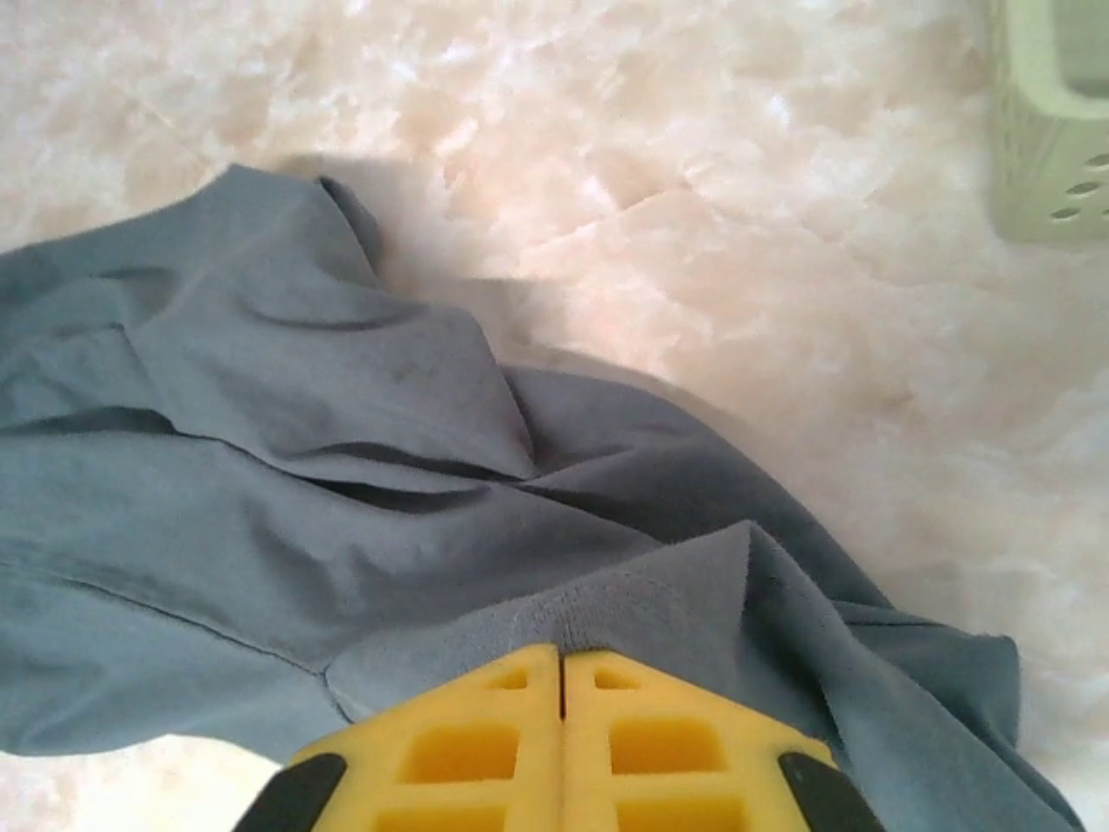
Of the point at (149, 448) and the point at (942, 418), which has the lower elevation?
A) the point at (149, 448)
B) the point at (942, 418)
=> B
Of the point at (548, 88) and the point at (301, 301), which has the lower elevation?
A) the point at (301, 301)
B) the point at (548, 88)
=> B
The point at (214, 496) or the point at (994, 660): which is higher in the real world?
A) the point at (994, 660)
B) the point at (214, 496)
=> B
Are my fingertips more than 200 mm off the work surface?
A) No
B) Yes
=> A
